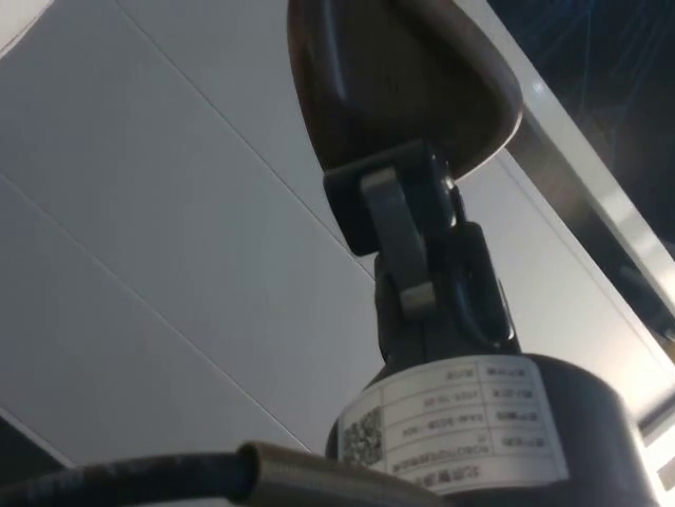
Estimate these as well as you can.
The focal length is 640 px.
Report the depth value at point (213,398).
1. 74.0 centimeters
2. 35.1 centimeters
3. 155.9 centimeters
3
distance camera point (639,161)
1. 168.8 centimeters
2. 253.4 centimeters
2
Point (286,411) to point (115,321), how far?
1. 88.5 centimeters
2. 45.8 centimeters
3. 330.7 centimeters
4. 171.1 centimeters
2
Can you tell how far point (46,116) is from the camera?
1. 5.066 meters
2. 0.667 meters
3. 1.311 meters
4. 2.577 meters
3
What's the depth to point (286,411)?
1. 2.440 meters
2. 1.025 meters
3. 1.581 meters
3
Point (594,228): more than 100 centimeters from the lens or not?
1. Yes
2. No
1
